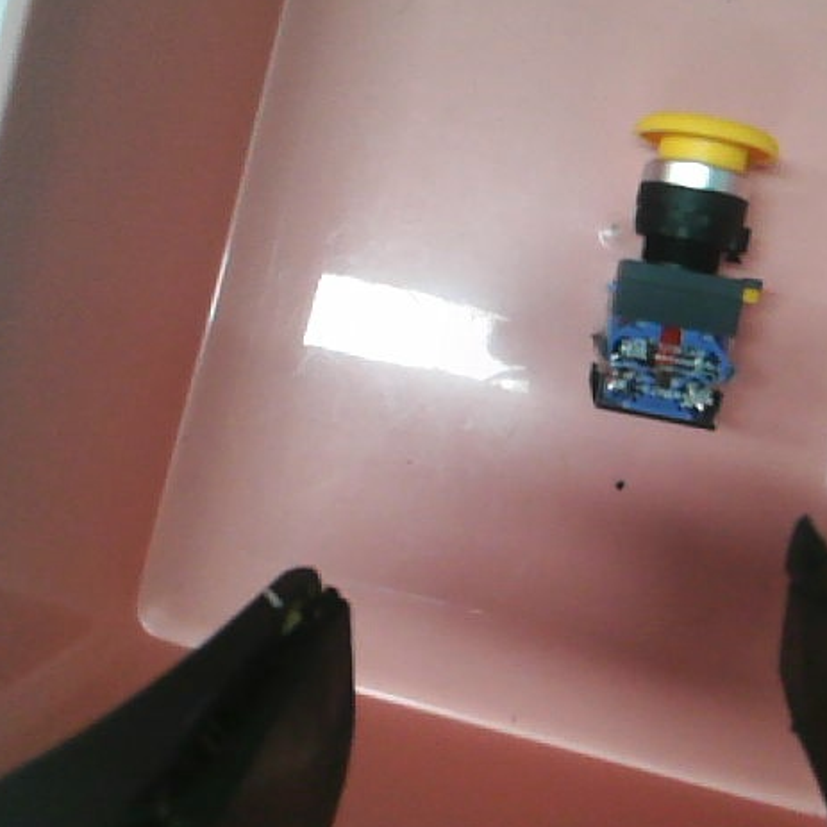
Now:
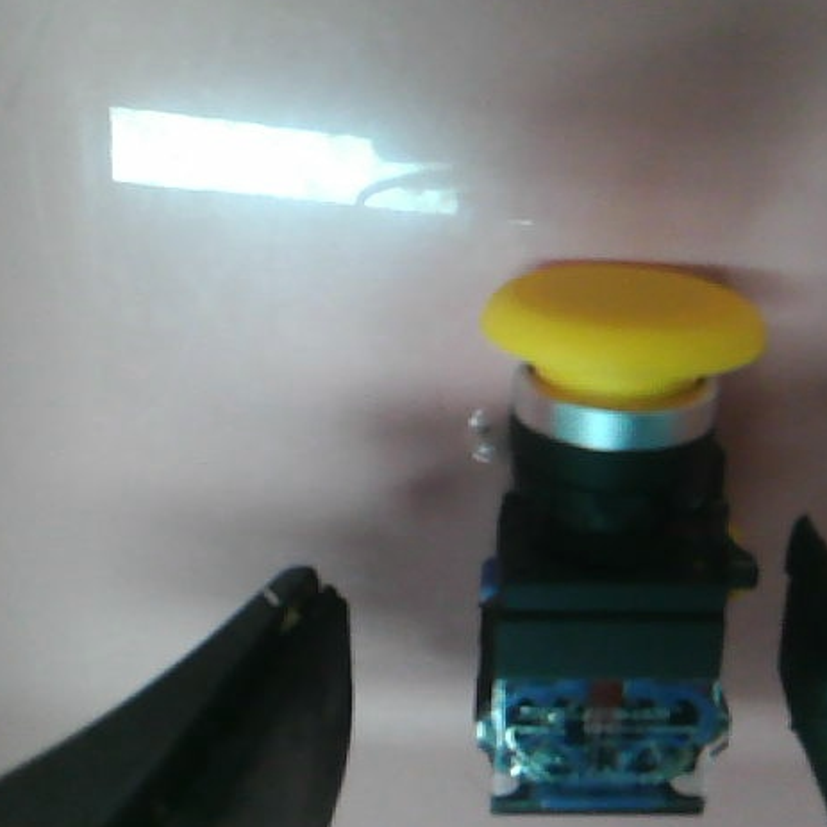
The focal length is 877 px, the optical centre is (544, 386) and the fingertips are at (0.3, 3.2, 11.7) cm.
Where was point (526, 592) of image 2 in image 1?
[638, 268]
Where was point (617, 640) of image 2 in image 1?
[682, 302]
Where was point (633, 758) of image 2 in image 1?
[679, 384]
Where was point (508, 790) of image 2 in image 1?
[606, 392]
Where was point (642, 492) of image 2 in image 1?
[708, 213]
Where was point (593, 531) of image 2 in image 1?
[678, 237]
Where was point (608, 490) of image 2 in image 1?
[691, 210]
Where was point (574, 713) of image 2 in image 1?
[652, 347]
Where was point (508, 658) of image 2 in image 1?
[622, 305]
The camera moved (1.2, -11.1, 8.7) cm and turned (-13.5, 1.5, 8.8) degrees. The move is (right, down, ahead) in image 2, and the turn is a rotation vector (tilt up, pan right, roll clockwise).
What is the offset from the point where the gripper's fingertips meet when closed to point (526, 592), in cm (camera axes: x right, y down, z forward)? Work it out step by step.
In image 1: (638, 268)
Lens distortion: small
With the camera's turn undone = (638, 268) rotated by (13.5, -1.5, -8.8) degrees = (583, 35)
Parallax in y = 35 − 592 = -557 px
Pixels from centre = 35 − 386 = -351 px
Depth = (focal length × move down − pixels from centre × move ahead) ÷ parallax = (877 × (-11.1) − (-351) × 8.7) ÷ (-557) = (-9734.7 − (-3053.7)) ÷ (-557) = -6681 ÷ (-557) = 12.0 cm
Right of the camera = (x − centre x) × depth ÷ focal length = (526 − 544) × 12.0 ÷ 877 = -0.2 cm
Down from the camera = (y − centre y) × depth ÷ focal length = (592 − 386) × 12.0 ÷ 877 = 2.8 cm
Offset = (right, down, depth) − fingertips = (-0.2, 2.8, 12.0) − (0.3, 3.2, 11.7) = (-0.5, -0.4, 0.3) cm
Would closing now pinch that exact spot? yes
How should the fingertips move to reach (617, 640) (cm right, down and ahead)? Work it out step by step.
In image 1: (682, 302)
Lens distortion: small
With the camera's turn undone = (682, 302) rotated by (13.5, -1.5, -8.8) degrees = (634, 66)
Parallax in y = 66 − 640 = -574 px
Pixels from centre = 66 − 386 = -320 px
Depth = (focal length × move down − pixels from centre × move ahead) ÷ parallax = (877 × (-11.1) − (-320) × 8.7) ÷ (-574) = (-9734.7 − (-2784)) ÷ (-574) = -6950.7 ÷ (-574) = 12.1 cm
Right of the camera = (x − centre x) × depth ÷ focal length = (617 − 544) × 12.1 ÷ 877 = 1.0 cm
Down from the camera = (y − centre y) × depth ÷ focal length = (640 − 386) × 12.1 ÷ 877 = 3.5 cm
Offset = (right, down, depth) − fingertips = (1.0, 3.5, 12.1) − (0.3, 3.2, 11.7) = (0.7, 0.3, 0.4) cm
Would closing now pinch that exact spot? yes
